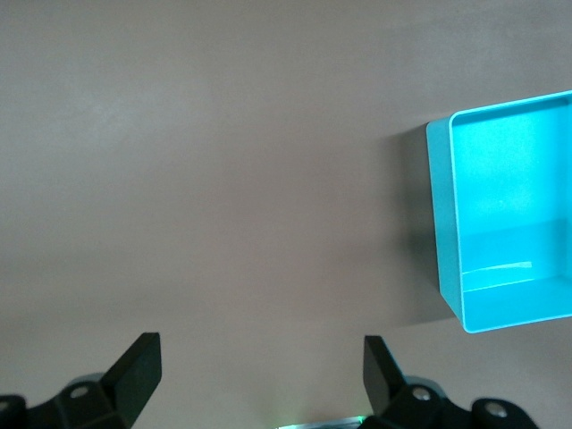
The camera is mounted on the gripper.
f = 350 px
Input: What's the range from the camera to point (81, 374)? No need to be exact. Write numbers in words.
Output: Six hundred twenty-nine millimetres
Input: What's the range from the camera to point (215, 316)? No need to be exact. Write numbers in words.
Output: Six hundred six millimetres
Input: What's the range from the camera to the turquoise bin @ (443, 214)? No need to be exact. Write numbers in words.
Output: Five hundred twenty-four millimetres
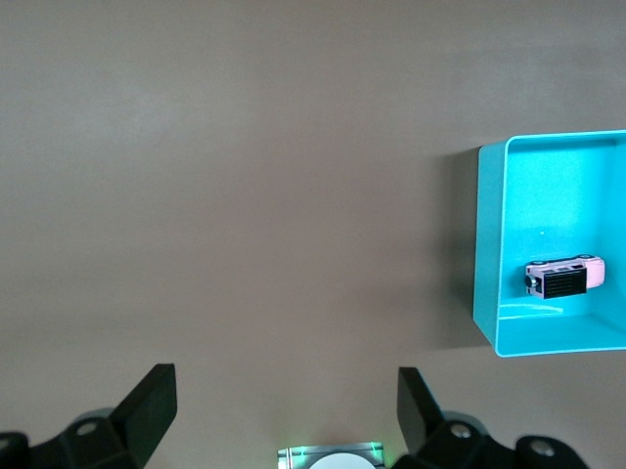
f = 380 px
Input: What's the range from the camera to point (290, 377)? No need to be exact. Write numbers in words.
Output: Six hundred sixty-eight millimetres
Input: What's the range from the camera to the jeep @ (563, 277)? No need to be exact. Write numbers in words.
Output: Five hundred ninety-four millimetres
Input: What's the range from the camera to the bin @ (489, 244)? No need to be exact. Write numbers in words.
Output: Five hundred fifty-eight millimetres
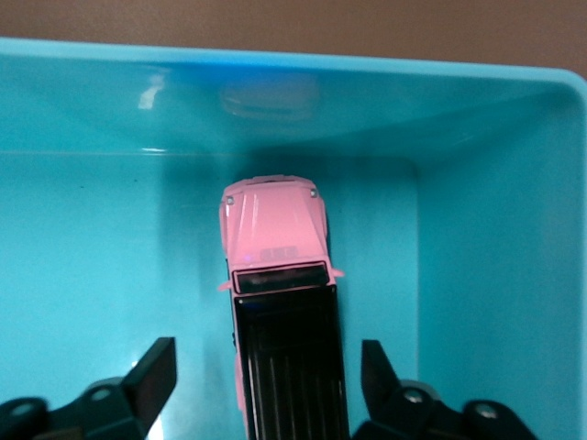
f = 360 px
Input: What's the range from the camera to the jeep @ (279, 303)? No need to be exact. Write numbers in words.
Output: One hundred fifty-three millimetres
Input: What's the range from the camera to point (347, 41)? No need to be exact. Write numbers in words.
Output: Two hundred eleven millimetres
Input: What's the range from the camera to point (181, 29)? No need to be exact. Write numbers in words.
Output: Two hundred two millimetres
